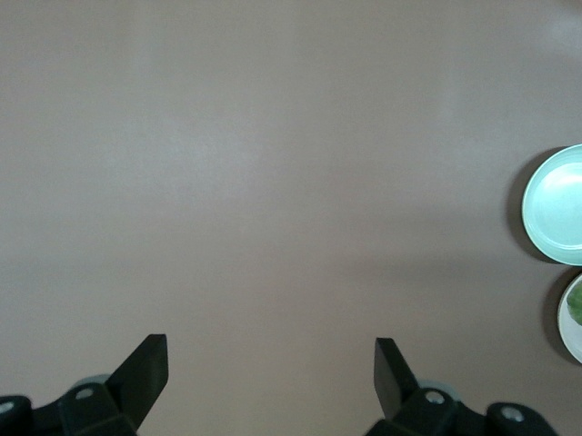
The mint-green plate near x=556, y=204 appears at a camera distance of 58.0 cm.
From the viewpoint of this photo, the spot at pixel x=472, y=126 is 58.2 cm away.
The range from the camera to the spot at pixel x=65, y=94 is 61.0 cm.
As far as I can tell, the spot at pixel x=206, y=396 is 65.9 cm from the camera.
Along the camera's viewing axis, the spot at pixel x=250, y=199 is 61.4 cm out.
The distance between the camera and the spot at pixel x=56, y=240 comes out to 64.1 cm.
